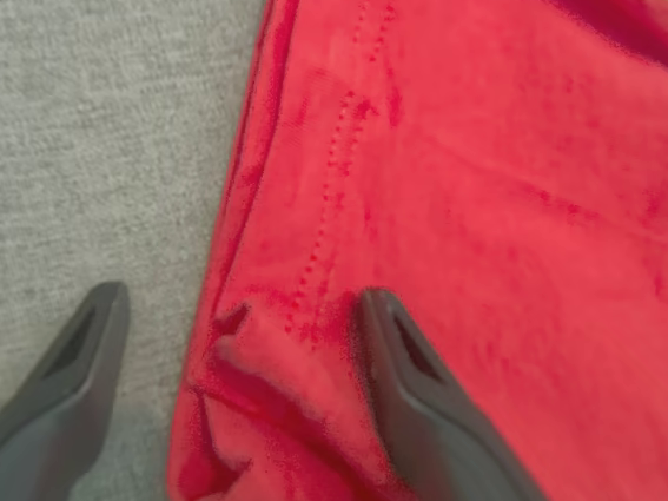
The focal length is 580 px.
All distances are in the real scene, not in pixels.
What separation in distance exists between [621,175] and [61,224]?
11.2 centimetres

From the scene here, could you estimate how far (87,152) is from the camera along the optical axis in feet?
0.319

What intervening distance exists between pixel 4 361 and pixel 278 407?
0.146 ft

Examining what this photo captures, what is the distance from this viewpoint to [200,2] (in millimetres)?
116

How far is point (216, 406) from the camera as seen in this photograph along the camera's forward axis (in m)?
0.091

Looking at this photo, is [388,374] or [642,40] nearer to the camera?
[388,374]

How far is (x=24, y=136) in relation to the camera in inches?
3.69

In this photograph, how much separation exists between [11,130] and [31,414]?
0.052m

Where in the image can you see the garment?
(593, 259)

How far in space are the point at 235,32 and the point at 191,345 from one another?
0.065 m

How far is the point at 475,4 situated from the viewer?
5.23 inches

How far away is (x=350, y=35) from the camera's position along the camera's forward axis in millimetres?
118

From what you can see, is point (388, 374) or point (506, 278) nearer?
point (388, 374)

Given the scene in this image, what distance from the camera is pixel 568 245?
0.403 feet

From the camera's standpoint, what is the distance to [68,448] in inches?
2.74

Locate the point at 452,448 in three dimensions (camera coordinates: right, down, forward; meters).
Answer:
(0.015, 0.025, 0.076)

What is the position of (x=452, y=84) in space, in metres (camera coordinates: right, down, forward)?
(0.024, -0.034, 0.125)

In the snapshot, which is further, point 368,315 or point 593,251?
point 593,251
